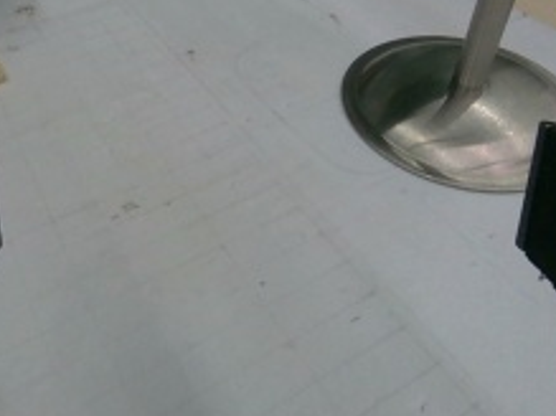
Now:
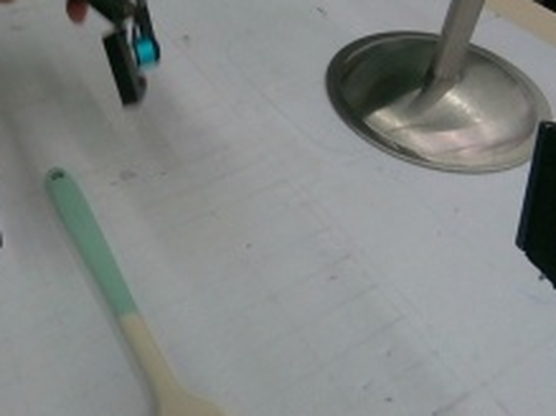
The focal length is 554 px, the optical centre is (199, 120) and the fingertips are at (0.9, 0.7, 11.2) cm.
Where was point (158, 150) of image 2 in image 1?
[162, 178]
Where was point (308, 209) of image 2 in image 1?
[327, 239]
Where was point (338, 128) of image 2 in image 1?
[357, 145]
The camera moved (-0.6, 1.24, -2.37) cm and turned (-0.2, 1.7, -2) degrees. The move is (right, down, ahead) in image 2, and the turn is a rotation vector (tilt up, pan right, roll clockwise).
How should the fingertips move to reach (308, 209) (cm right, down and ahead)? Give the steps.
Match in image 1: (327, 239)
Lens distortion: small
With the camera's turn undone = (327, 239) rotated by (0.2, -1.7, 2) degrees = (306, 240)
Disparity in y = 240 - 209 = 31 px
Pixels from centre = 240 - 120 = 120 px
Depth = (focal length * move down - pixels from centre * move ahead) / disparity = (554 * 1.24 - 120 * (-2.37)) / 31 = (686.96 - (-284.4)) / 31 = 971.36 / 31 = 31.3 cm
Right of the camera = (x - centre x) * depth / focal length = (308 - 199) * 31.3 / 554 = 6.2 cm
Down from the camera = (y - centre y) * depth / focal length = (209 - 120) * 31.3 / 554 = 5.0 cm
From the fingertips = (right, down, depth) - fingertips = (6.2, 5.0, 31.3) - (0.9, 0.7, 11.2) = (5.3, 4.3, 20.1) cm
If I closed now, would that point be between the fingertips? no
